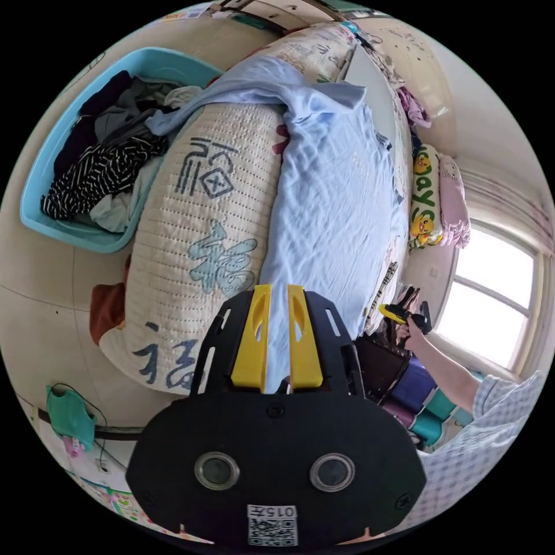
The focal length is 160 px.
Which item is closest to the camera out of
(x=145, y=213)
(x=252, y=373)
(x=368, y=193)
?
(x=252, y=373)

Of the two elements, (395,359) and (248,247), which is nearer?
(248,247)

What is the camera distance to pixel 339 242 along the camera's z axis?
27.8cm

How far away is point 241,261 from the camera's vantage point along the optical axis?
175 mm

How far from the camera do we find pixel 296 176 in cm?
18.0

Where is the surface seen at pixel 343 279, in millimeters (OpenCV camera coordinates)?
(132, -6, 330)

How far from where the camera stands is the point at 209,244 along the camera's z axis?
0.488 feet

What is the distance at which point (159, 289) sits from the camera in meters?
0.134

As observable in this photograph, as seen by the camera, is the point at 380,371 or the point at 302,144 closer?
the point at 302,144

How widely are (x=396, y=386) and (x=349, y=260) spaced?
50.38 inches

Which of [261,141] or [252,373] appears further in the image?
[261,141]

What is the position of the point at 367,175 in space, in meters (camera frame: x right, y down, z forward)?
(0.204, -0.251, 0.300)

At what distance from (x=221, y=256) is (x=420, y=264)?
1.912m

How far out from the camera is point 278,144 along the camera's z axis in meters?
0.164

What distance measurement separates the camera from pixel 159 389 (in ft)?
0.498

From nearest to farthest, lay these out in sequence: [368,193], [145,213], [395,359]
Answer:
[145,213] → [368,193] → [395,359]

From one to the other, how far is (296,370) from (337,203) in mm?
266

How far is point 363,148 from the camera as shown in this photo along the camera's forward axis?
0.265 meters

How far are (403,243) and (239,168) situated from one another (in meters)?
1.249

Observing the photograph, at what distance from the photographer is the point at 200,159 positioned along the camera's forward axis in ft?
0.408

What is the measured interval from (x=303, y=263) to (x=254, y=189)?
116mm

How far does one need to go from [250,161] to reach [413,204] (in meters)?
1.454

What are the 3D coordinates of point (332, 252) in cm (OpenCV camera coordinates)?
(8.9, -5.2, 27.0)
